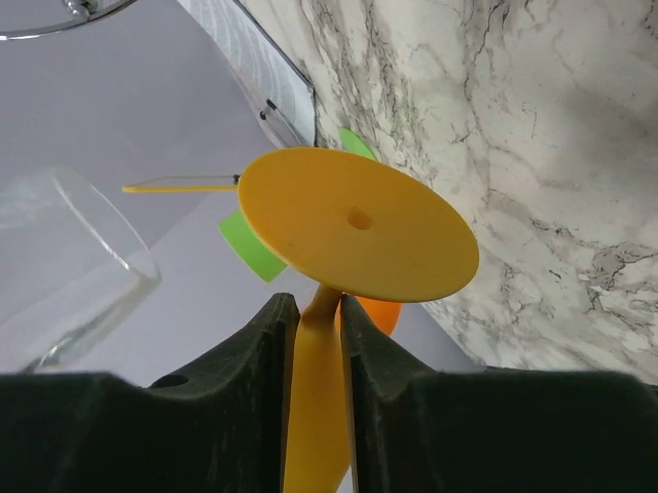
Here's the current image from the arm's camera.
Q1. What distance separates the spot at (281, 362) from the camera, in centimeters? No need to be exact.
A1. 12 centimeters

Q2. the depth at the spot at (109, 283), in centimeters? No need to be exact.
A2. 101 centimeters

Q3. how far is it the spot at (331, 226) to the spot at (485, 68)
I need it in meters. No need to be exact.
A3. 0.12 meters

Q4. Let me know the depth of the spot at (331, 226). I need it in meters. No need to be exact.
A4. 0.11 meters

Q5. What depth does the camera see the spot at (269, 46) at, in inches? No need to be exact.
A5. 17 inches

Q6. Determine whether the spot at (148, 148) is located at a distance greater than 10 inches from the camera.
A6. Yep

